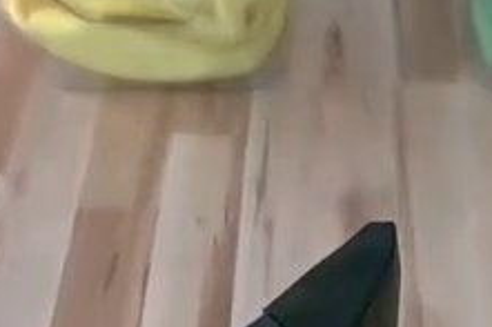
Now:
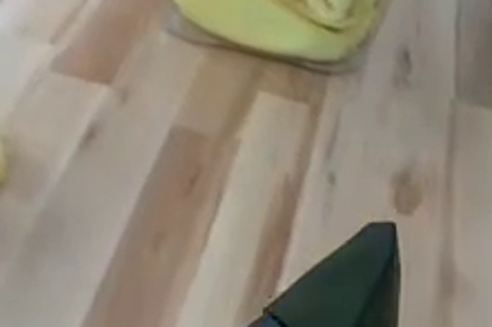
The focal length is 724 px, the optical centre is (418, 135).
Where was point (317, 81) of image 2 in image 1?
[236, 101]
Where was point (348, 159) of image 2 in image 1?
[283, 194]
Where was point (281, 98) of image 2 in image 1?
[198, 136]
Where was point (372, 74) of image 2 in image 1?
[299, 73]
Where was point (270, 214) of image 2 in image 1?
[203, 291]
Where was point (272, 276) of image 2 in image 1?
out of view
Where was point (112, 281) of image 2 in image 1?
out of view
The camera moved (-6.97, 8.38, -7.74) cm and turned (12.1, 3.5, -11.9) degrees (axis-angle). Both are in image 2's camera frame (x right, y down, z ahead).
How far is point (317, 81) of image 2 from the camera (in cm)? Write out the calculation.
In image 1: (236, 101)
Lens distortion: small
Without the rotation = (236, 101) rotated by (-12.1, -3.5, 11.9) degrees = (182, 212)
Parallax in x = 182 - 317 = -135 px
Pixels from centre = 182 - 418 = -236 px
Depth = (focal length × move right - pixels from centre × move ahead) / parallax = (724 × (-6.97) - (-236) × (-7.74)) / (-135) = (-5046.28 - 1826.64) / (-135) = -6872.92 / (-135) = 50.9 cm
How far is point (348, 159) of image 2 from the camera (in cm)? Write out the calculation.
In image 1: (283, 194)
Lens distortion: small
Without the rotation = (283, 194) rotated by (-12.1, -3.5, 11.9) degrees = (205, 318)
Parallax in y = 318 - 159 = 159 px
Pixels from centre = 318 - 135 = 183 px
Depth = (focal length × move down - pixels from centre × move ahead) / parallax = (724 × 8.38 - 183 × (-7.74)) / 159 = (6067.12 - (-1416.42)) / 159 = 7483.54 / 159 = 47.1 cm
